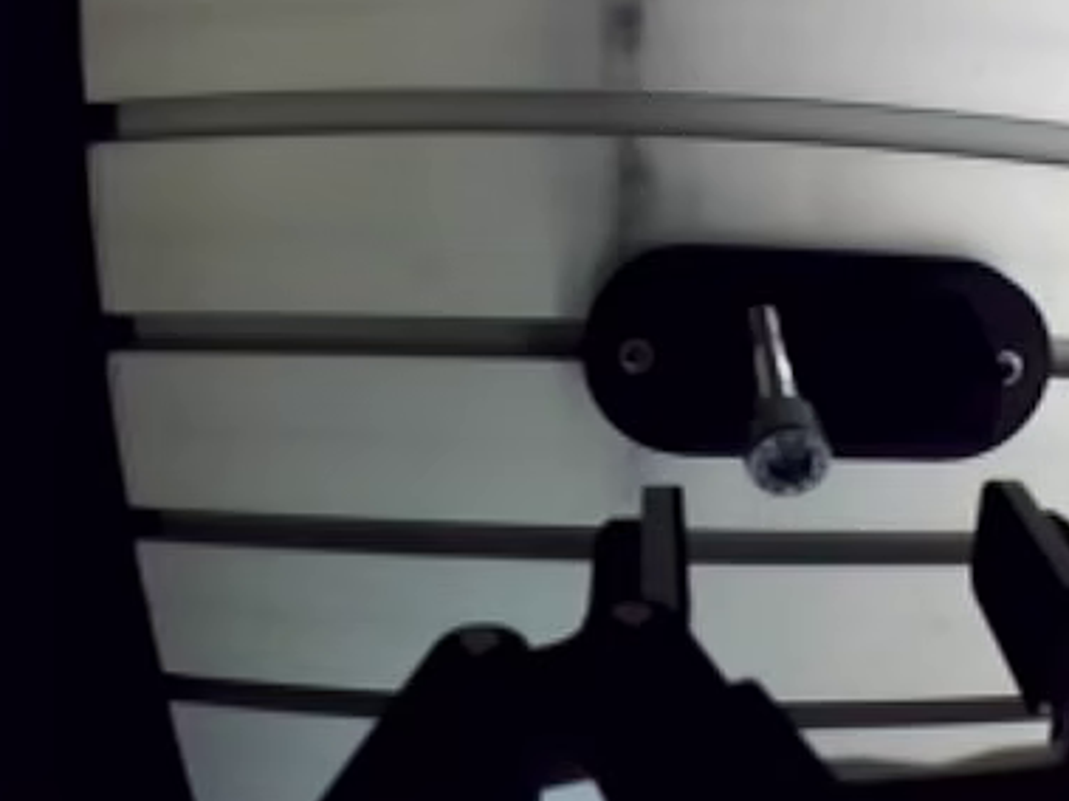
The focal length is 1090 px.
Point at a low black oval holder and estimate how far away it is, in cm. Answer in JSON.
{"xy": [912, 334], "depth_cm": 22.8}
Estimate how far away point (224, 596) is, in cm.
25.9
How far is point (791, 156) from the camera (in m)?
0.22
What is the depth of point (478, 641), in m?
0.13
